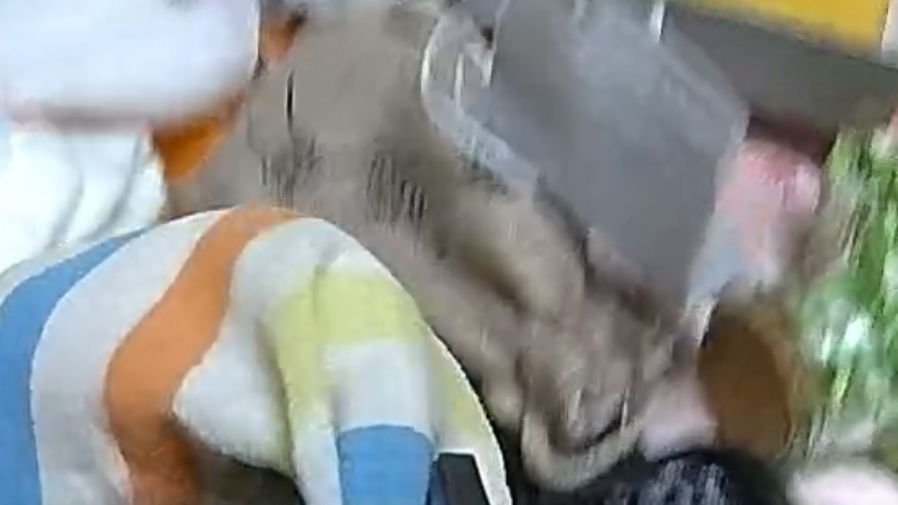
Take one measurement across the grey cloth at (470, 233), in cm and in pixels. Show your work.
Real span ~ 13.5 cm
Endpoints: (263, 76), (662, 380)
Span in pixels = sqrt((662 - 263)**2 + (380 - 76)**2) = 502 px
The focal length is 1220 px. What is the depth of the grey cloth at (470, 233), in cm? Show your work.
Distance = focal length * real span / span in pixels = 1220 * 13.5 / 502 = 32.8 cm
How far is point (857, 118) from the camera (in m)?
0.391
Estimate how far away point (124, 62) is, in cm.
33.5
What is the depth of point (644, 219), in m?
0.269
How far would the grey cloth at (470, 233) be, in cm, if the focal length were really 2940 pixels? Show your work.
Distance = focal length * real span / span in pixels = 2940 * 13.5 / 502 = 79.1 cm
